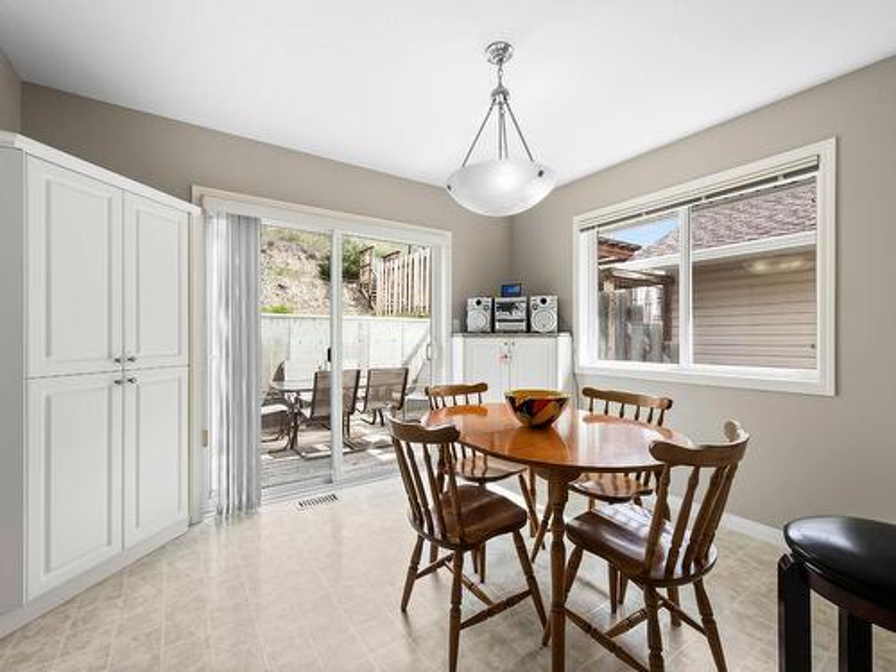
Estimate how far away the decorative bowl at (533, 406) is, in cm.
179.8
